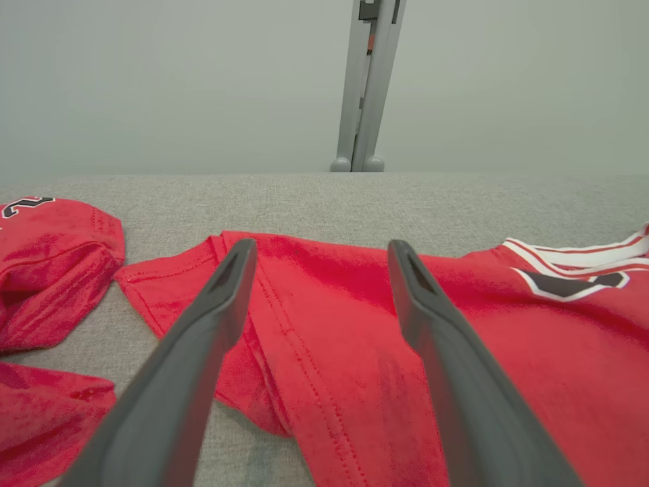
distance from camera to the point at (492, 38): 530 mm.
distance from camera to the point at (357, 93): 547 mm.
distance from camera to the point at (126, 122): 502 mm.
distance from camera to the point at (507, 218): 287 mm.
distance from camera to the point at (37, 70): 428 mm.
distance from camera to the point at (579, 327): 165 mm.
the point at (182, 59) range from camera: 461 mm.
